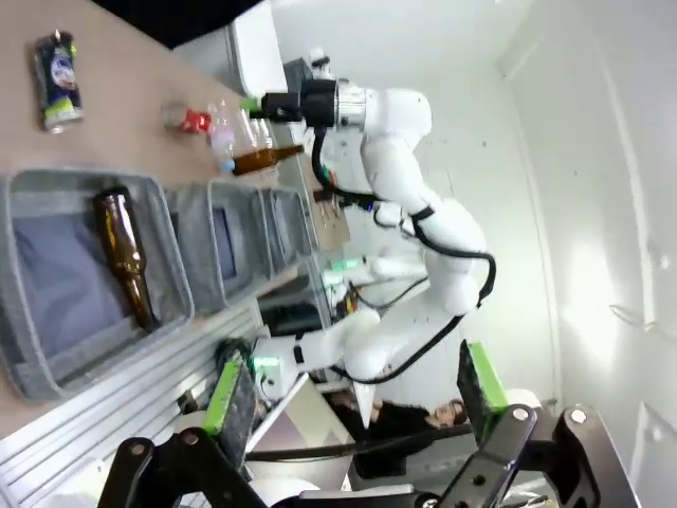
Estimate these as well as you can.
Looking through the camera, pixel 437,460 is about 3.43 m away.
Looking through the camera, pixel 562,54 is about 2.04 m away.
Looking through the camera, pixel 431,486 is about 3.18 m away.
